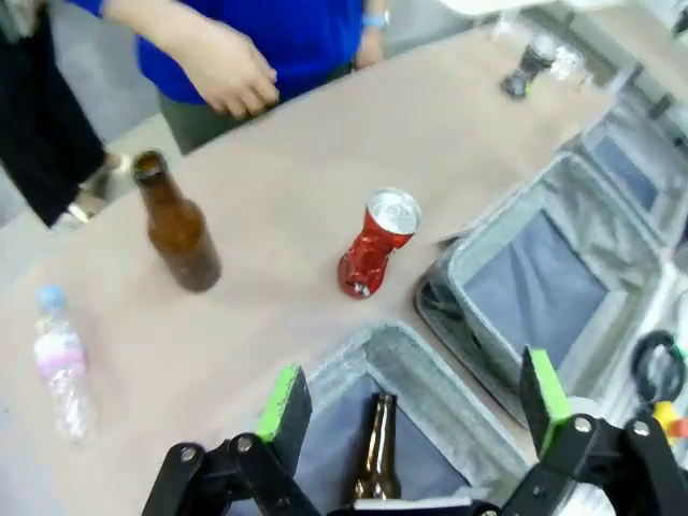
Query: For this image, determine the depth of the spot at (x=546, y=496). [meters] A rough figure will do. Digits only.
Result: 0.06
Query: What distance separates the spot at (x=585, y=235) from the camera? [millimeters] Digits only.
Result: 470
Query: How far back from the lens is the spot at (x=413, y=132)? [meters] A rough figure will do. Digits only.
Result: 0.54
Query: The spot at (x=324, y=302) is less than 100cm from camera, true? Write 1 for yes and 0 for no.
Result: 1
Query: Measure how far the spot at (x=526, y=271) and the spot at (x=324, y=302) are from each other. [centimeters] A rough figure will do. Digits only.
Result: 26
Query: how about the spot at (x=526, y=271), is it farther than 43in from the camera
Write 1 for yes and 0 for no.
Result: 0
